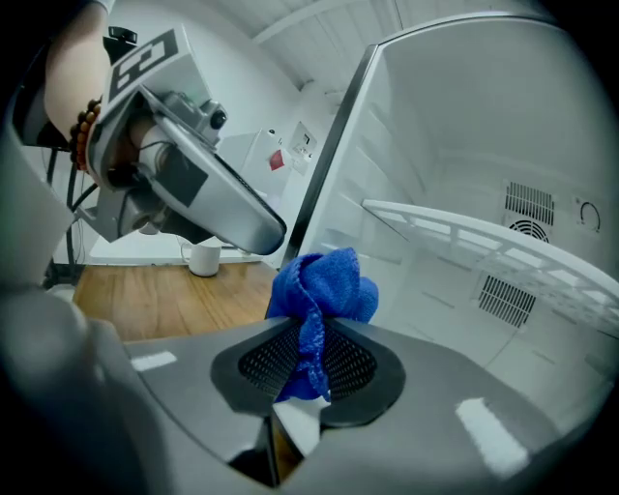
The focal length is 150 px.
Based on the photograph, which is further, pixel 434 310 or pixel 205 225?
pixel 434 310

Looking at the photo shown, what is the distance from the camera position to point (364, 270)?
153 millimetres

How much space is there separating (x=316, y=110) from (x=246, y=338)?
260.0 centimetres

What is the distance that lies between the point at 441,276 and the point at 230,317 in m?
0.40

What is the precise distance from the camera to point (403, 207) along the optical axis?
9.2cm

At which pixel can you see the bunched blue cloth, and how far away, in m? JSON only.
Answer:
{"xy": [324, 286], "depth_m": 0.103}

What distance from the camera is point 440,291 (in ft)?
0.58

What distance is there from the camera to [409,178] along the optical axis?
0.15m

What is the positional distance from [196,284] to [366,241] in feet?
1.31

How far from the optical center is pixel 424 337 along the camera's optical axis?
0.577 ft

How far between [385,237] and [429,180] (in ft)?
0.52

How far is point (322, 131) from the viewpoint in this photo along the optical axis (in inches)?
76.97

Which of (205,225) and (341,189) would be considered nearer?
(205,225)

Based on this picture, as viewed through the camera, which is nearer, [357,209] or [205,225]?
[205,225]

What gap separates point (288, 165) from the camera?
1.30 m

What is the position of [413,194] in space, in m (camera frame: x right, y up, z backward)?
(0.140, 0.068, -0.173)

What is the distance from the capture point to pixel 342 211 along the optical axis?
0.11m

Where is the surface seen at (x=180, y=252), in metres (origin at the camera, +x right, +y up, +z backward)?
(-0.406, -0.027, -0.360)
